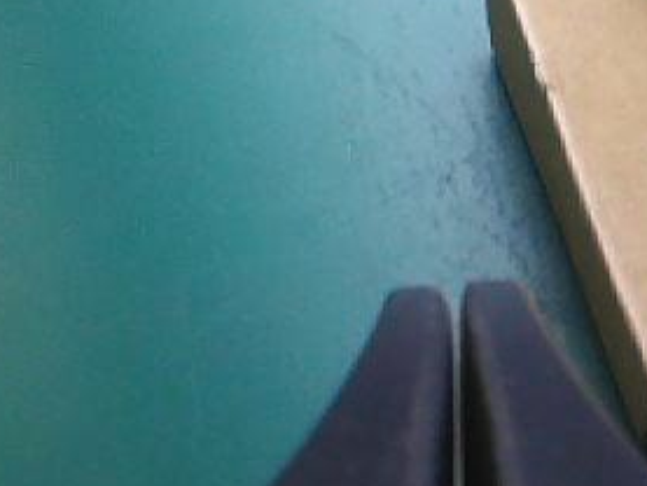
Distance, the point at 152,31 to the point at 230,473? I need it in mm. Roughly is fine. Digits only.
200

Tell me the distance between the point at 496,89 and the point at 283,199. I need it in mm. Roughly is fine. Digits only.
104

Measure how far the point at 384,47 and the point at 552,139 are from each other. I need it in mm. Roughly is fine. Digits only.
139

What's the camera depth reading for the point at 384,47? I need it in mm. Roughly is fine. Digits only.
513

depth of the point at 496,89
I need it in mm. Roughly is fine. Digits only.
497

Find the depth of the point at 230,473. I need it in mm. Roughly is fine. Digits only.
470

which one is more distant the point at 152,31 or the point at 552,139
point at 152,31

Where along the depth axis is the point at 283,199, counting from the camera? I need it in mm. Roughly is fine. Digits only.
499

